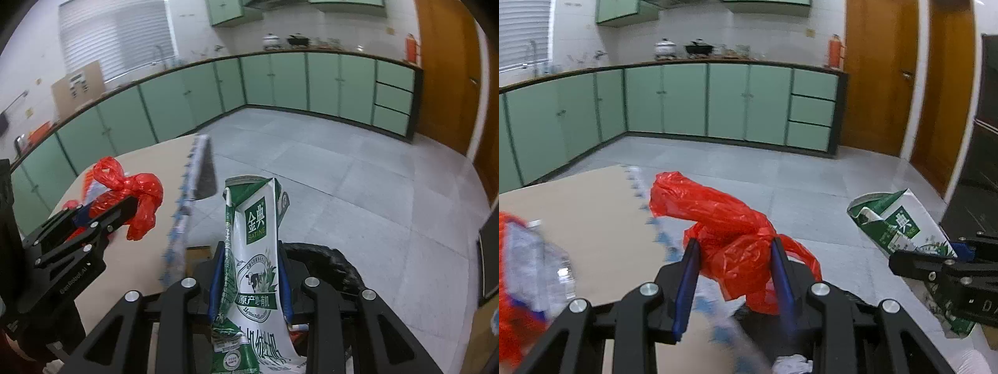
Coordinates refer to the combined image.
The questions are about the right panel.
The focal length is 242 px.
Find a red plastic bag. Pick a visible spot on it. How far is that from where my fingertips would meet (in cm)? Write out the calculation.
Where the fingertips would meet: pixel (735, 249), depth ≈ 13.1 cm
Red plastic bag: pixel (730, 240), depth ≈ 11.2 cm
Ahead = object depth − fingertip depth = 11.2 − 13.1 = -1.9 cm
Right of the fingertips ≈ -0.2 cm
Down from the fingertips ≈ -1.0 cm
Straight-line distance = √(ahead² + right² + down²) = √((-1.9)² + (-0.2)² + (-1.0)²) = 2.2 cm
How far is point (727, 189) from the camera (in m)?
1.46
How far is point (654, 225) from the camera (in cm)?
29.9
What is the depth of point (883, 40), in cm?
182.6
